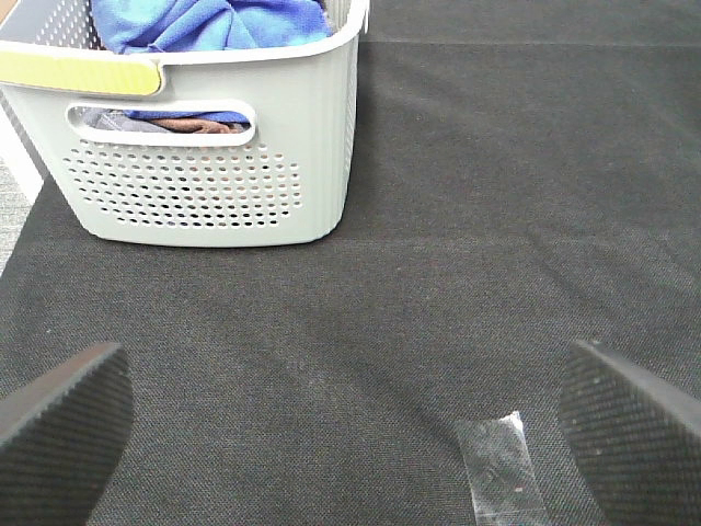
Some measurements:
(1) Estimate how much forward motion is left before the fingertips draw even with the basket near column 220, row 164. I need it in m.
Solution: 0.278 m from the fingertips.
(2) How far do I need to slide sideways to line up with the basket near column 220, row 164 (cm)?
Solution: Maybe 8.7 cm to the left.
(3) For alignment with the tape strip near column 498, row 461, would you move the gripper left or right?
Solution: Right.
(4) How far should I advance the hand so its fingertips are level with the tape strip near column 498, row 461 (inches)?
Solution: Looks like 6.9 in.
